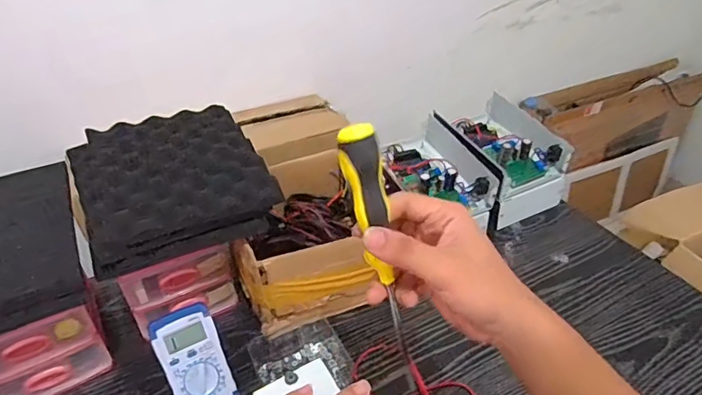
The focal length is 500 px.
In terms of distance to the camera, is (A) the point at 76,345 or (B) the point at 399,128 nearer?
(A) the point at 76,345

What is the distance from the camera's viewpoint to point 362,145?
1.113 feet

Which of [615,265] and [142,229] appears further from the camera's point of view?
[615,265]

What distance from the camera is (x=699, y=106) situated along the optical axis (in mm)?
1842

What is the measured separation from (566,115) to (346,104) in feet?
2.57

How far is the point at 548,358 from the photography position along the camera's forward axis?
0.35 meters

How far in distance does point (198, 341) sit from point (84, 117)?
119.7 centimetres

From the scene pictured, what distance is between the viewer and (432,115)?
879mm

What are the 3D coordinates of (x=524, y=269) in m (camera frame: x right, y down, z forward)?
(0.274, 0.113, 0.774)

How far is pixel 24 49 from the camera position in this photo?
1399 millimetres

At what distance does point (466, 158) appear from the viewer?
78.9 cm

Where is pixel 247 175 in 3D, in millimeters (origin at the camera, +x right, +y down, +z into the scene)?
(-128, -27, 613)

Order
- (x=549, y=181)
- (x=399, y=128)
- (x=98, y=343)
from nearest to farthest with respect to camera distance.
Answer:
(x=98, y=343) < (x=549, y=181) < (x=399, y=128)

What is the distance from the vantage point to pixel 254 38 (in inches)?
69.61

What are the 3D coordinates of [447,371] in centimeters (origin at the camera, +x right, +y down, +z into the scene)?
(12.2, 22.2, 62.5)

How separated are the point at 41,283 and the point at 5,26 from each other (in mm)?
1069

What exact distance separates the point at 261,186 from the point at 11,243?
31.7 centimetres

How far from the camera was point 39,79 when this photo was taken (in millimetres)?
1426

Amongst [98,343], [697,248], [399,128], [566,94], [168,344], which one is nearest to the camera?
[168,344]

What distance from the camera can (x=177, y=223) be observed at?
0.57 m

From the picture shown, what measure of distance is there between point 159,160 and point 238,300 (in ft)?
0.73

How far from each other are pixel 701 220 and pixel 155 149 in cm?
109.4

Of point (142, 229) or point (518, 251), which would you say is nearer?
point (142, 229)
